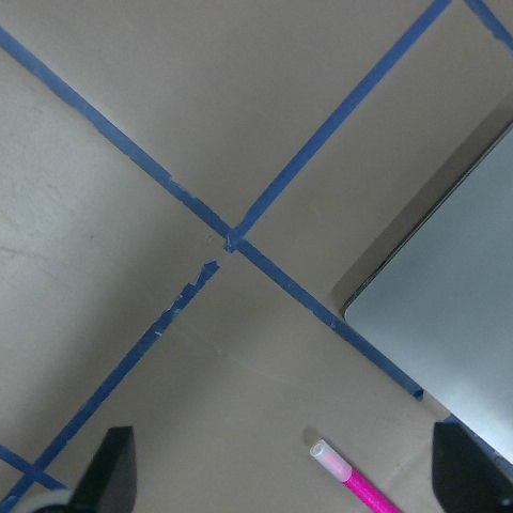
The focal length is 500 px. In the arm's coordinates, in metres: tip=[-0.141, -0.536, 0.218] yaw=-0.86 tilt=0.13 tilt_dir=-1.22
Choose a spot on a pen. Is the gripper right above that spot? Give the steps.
Pen: at (358, 486)
Where the gripper would land: (224, 290)
Offset right in the image ≈ 0.104 m
Offset up in the image ≈ -0.169 m
Image right, in the arm's axes = (cos(yaw), sin(yaw)) = (cos(-0.86), sin(-0.86)) = (0.652, -0.758)
Image up, in the arm's axes = (-sin(yaw), cos(yaw)) = (0.758, 0.652)
Move = offset right × image right + offset up × image up = 0.104 × (0.652, -0.758) + (-0.169) × (0.758, 0.652) = (-0.060, -0.189) m
Target = tip + move = (-0.141, -0.536) + (-0.060, -0.189) = (-0.201, -0.725) m
Distance to move = √((-0.060)² + (-0.189)²) = 0.198 m
Lined up (within 0.02 m)? 0.198 ≥ 0.02, so no
